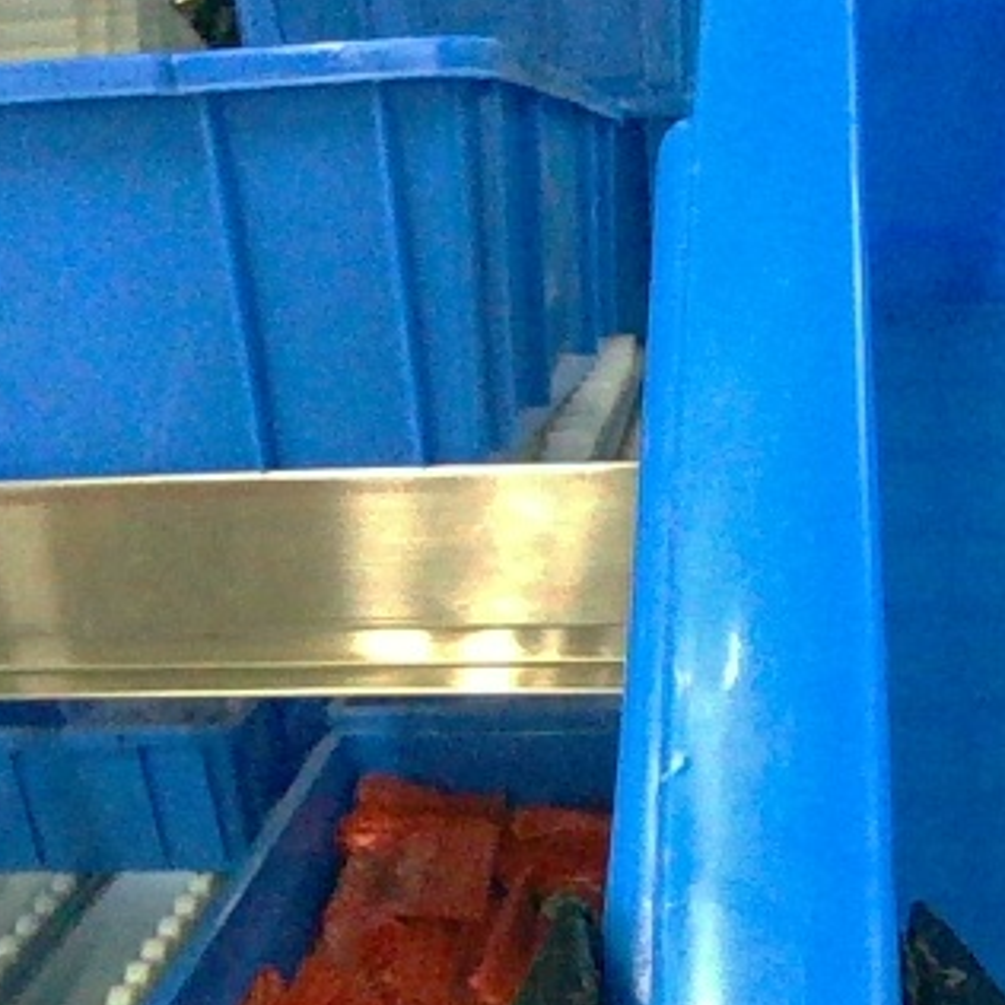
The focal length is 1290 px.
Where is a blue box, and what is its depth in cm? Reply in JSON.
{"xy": [380, 221], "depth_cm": 48.7}
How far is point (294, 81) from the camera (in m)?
0.461
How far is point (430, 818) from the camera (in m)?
1.166
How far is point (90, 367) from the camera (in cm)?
51.6
